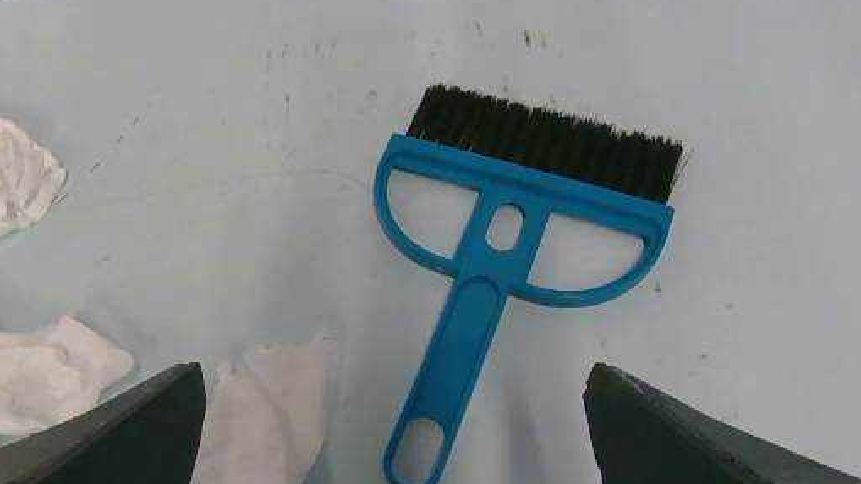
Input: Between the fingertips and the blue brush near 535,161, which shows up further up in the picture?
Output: the blue brush near 535,161
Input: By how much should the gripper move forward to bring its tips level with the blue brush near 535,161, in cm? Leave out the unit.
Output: 11.7
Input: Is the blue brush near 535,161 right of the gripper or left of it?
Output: right
